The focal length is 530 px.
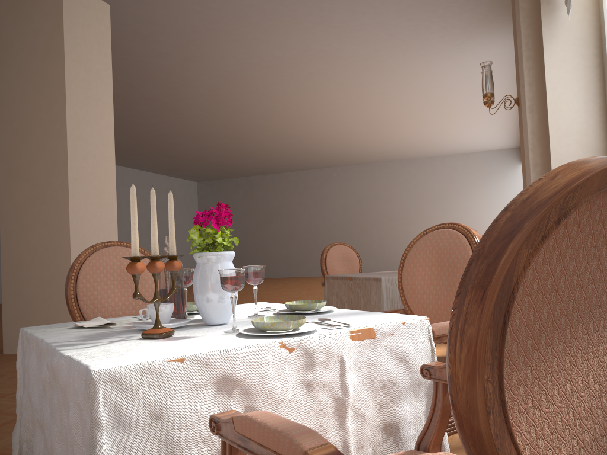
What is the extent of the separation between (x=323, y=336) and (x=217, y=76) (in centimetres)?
871

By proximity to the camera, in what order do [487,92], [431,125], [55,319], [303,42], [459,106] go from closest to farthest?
[487,92], [55,319], [303,42], [459,106], [431,125]

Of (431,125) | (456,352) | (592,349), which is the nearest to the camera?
(456,352)

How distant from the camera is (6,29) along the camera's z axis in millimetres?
5274

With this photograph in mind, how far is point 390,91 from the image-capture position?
10475mm

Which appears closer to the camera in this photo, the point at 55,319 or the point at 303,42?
the point at 55,319

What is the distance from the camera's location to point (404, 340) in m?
1.19

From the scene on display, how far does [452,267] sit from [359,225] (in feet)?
56.7

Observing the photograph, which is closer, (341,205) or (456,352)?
(456,352)

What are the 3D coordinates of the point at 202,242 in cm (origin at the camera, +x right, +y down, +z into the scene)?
(-24, 2, 125)

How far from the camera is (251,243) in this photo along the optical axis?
20.5 meters

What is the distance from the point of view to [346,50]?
8219mm

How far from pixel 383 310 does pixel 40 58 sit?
420cm

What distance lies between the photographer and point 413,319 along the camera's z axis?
1.22 meters

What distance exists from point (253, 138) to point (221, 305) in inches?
519

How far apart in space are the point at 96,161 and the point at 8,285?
150 centimetres

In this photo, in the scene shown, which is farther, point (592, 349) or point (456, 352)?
point (592, 349)

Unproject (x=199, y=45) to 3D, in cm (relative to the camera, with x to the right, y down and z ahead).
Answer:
(-154, -279, 776)

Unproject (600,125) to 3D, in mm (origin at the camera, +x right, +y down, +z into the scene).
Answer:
(1946, -713, 3448)

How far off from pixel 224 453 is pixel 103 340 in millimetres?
466

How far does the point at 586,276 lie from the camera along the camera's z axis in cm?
60

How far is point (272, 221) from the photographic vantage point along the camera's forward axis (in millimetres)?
20210

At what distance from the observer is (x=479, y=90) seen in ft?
35.1
